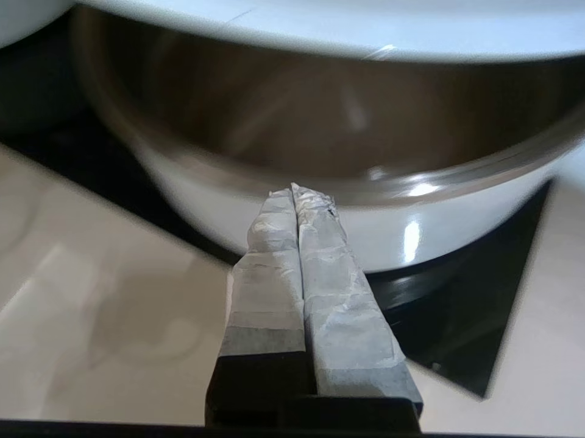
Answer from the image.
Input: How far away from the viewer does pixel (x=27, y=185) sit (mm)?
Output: The depth is 311mm.
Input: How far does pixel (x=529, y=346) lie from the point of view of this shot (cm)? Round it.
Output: It's 25cm away.
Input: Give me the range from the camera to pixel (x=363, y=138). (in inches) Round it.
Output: Looks like 12in.
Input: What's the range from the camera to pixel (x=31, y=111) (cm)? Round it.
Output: Around 35cm.
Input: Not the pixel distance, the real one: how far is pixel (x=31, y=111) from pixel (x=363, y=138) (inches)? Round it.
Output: About 12in apart.
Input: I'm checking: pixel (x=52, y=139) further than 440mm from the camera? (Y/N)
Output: N
